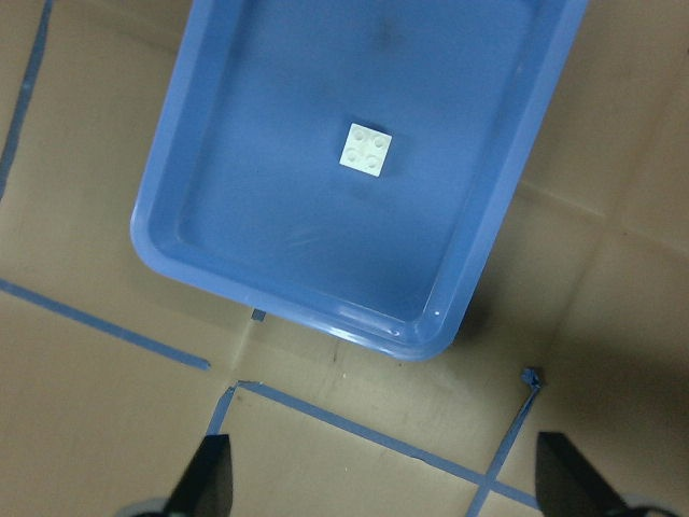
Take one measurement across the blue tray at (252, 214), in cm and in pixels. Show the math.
Physical size ≈ 26.4 cm
Edge pixels: (174, 69), (514, 187)
Size in the image = √((514 - 174)² + (187 - 69)²) = 360 px
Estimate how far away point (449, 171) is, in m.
0.398
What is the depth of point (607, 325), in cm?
41.4
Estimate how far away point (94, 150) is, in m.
0.408
